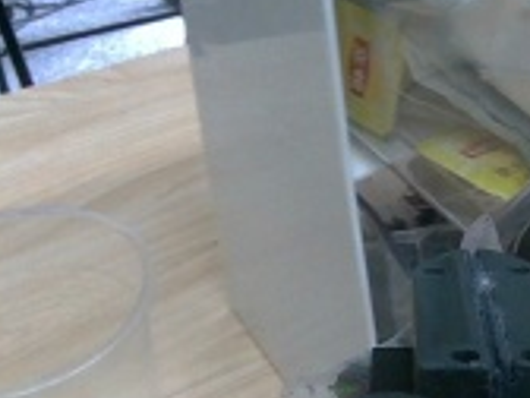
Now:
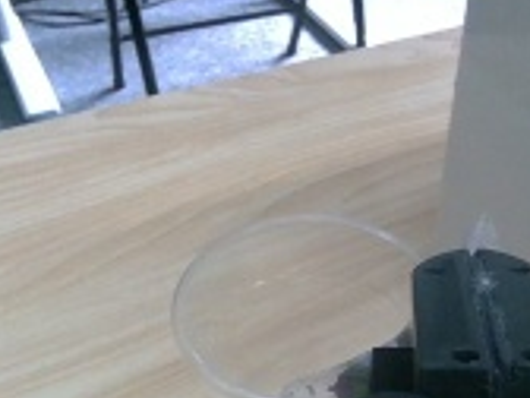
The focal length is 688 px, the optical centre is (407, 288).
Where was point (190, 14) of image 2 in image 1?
[80, 23]
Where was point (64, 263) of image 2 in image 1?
out of view
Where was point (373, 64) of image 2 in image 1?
hidden
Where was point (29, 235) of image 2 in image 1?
out of view
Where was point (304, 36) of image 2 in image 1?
hidden
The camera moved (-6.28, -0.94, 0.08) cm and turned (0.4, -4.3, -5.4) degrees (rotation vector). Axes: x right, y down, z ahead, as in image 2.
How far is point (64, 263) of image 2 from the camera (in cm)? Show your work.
Match in image 1: out of view, so can't triangulate
Depth by eye ≈ 31.2 cm
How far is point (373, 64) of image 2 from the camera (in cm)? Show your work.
Match in image 1: hidden, so can't triangulate
Depth by eye ≈ 46.5 cm
